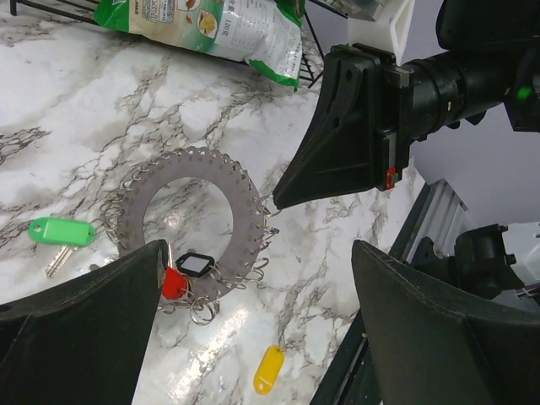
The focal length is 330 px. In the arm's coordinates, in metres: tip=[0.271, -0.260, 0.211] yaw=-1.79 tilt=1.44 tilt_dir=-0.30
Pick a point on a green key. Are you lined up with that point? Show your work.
Green key: pixel (47, 229)
Going straight down, the gripper lands at: (146, 324)
Gap right in the image ≈ -0.096 m
Gap up in the image ≈ 0.063 m
Image right, in the arm's axes = (cos(yaw), sin(yaw)) = (cos(-1.79), sin(-1.79)) = (-0.217, -0.976)
Image up, in the arm's axes = (-sin(yaw), cos(yaw)) = (0.976, -0.217)
Move = gap right × image right + gap up × image up = -0.096 × (-0.217, -0.976) + 0.063 × (0.976, -0.217) = (0.082, 0.080) m
Target = tip + move = (0.271, -0.260) + (0.082, 0.080) = (0.353, -0.180) m
Distance to move = √(0.082² + 0.080²) = 0.115 m
Lined up (within 0.02 m)? 0.115 ≥ 0.02, so no
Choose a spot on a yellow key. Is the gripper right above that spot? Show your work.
Yellow key: pixel (271, 364)
Going straight down, the gripper lands at: (146, 324)
Gap right in the image ≈ 0.131 m
Gap up in the image ≈ -0.026 m
Image right, in the arm's axes = (cos(yaw), sin(yaw)) = (cos(-1.79), sin(-1.79)) = (-0.217, -0.976)
Image up, in the arm's axes = (-sin(yaw), cos(yaw)) = (0.976, -0.217)
Move = gap right × image right + gap up × image up = 0.131 × (-0.217, -0.976) + (-0.026) × (0.976, -0.217) = (-0.054, -0.122) m
Target = tip + move = (0.271, -0.260) + (-0.054, -0.122) = (0.217, -0.382) m
Distance to move = √((-0.054)² + (-0.122)²) = 0.133 m
Lined up (within 0.02 m)? 0.133 ≥ 0.02, so no
